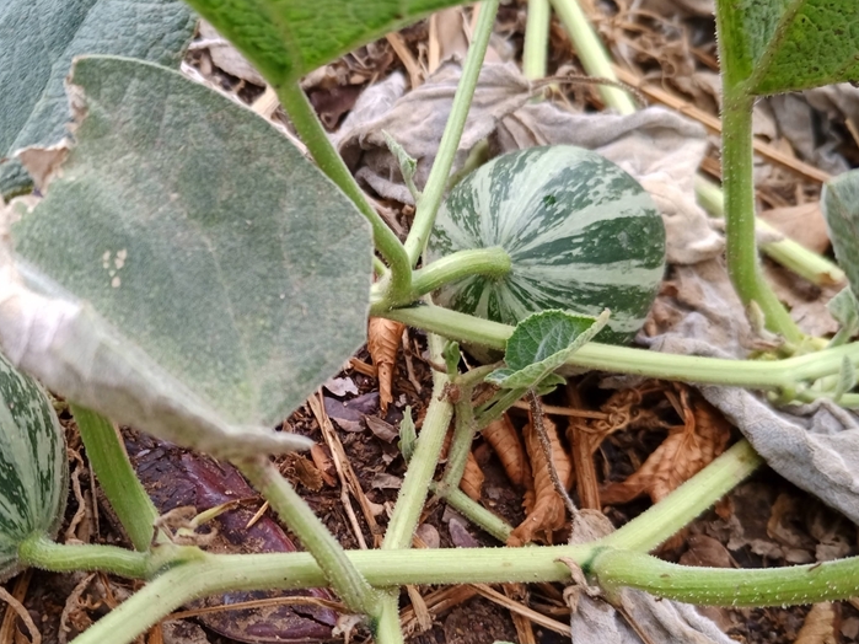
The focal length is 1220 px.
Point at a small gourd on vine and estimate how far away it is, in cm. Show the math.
Location: (556, 239)
Edge pixels: (438, 216), (664, 262)
Apparent size = sqrt((664 - 438)^2 + (262 - 216)^2) = 231 px
True size ≈ 7.3 cm
Depth = focal length * true size / apparent size = 1220 * 7.3 / 231 = 38.6 cm
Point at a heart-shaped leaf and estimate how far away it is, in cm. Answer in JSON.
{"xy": [172, 266], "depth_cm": 25.7}
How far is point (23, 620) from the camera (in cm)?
33.7
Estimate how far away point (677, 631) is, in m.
0.357
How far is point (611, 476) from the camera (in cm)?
40.8
